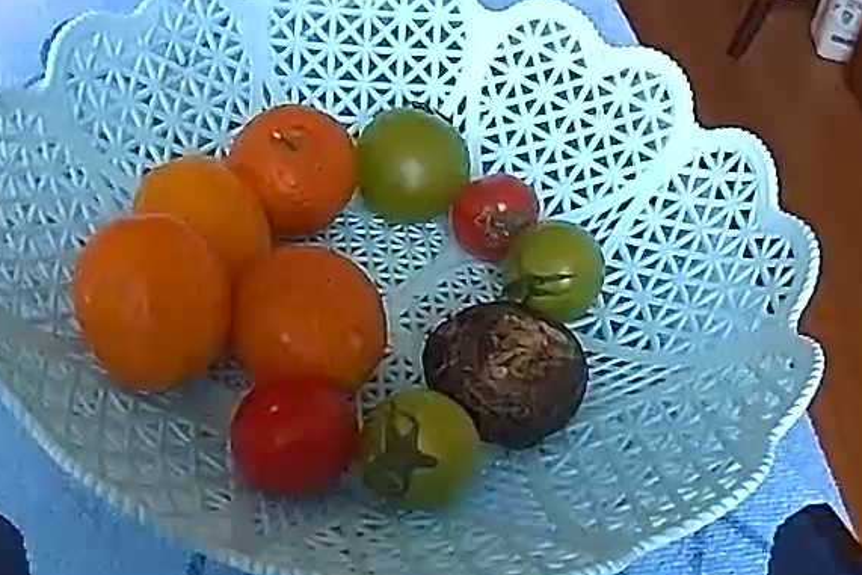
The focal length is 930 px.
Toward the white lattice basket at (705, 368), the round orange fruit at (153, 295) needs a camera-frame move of 13.3 centimeters right, 2.0 centimeters down and 2.1 centimeters forward.
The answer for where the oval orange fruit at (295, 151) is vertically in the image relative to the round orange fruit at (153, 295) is up.
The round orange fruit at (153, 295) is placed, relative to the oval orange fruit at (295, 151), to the left in this shot.
